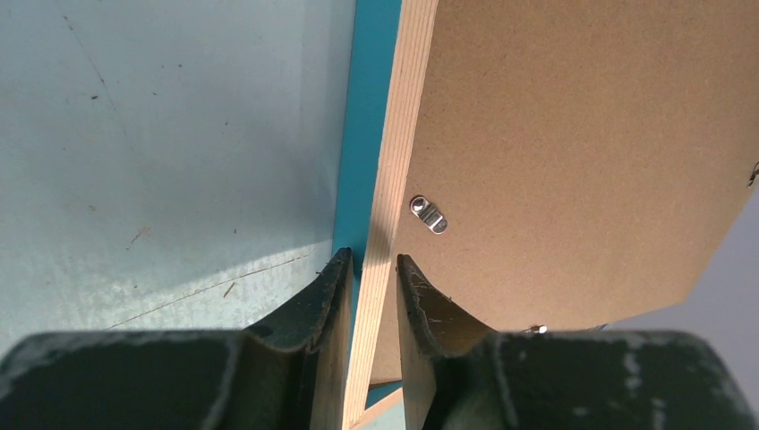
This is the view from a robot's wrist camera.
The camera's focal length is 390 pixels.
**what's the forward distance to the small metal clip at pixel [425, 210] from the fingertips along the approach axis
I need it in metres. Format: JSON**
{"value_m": 0.028}

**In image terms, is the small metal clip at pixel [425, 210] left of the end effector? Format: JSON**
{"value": false}

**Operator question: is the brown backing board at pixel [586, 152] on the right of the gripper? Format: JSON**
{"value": true}

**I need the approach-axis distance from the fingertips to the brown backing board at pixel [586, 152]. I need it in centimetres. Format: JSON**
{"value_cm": 8.1}

